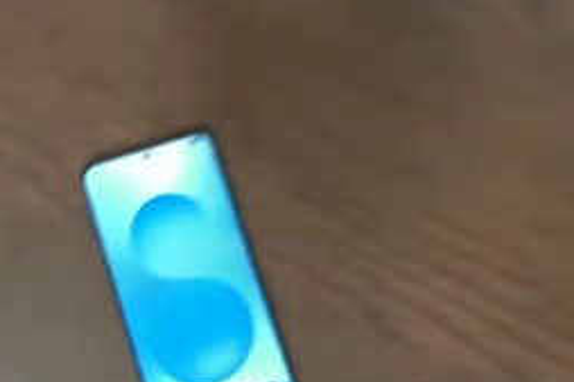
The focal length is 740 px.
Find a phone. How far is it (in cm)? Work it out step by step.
Position in the image: (204, 333)
Edge pixels: (123, 314), (256, 272)
Apparent span = √((256 - 123)² + (314 - 272)²) = 139 px
True span ≈ 7.4 cm
Depth = focal length × true span / apparent span = 740 × 7.4 / 139 = 39.4 cm
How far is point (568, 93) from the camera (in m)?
0.49
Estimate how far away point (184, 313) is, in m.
0.39
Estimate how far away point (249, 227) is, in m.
0.41
